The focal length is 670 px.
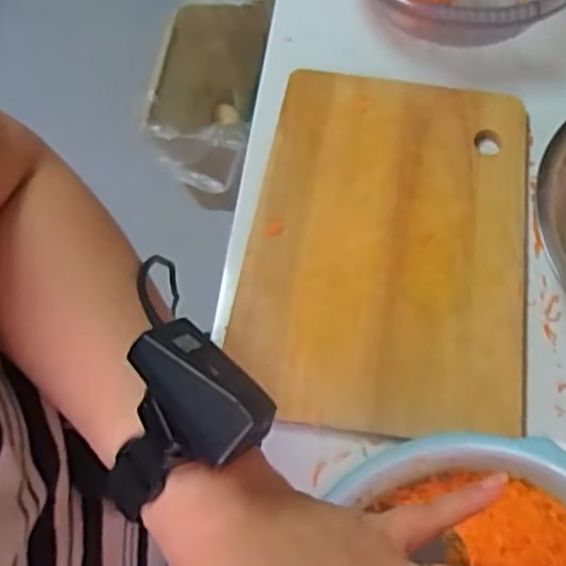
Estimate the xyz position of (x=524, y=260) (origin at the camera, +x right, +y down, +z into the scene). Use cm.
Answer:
(22.8, -2.2, 61.6)

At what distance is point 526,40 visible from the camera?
69.6cm

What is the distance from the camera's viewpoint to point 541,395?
1.932 ft

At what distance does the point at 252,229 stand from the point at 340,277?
0.095 meters

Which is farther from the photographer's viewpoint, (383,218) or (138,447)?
(383,218)

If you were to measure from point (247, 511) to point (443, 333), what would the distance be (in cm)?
30.5

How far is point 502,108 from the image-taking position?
2.173 feet

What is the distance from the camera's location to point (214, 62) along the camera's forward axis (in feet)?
3.278

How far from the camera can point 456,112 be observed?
66.6 cm

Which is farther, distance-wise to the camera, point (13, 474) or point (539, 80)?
point (539, 80)

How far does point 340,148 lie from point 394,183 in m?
0.065

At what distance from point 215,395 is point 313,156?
38.6 centimetres

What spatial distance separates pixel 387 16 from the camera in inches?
28.27

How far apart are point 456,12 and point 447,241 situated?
8.81 inches

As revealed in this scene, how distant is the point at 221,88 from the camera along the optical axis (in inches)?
41.48

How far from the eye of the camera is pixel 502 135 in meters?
0.657

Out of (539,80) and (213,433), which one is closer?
(213,433)

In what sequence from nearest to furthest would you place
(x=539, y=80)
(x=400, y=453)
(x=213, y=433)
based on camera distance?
(x=213, y=433) < (x=400, y=453) < (x=539, y=80)

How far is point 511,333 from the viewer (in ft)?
1.915

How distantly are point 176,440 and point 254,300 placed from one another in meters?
0.306

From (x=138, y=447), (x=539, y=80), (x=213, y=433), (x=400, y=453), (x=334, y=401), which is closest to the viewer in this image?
(x=213, y=433)

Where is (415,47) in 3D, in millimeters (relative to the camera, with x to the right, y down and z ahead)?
(151, -269, 720)

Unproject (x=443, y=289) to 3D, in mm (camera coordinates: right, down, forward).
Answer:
(147, 4, 608)
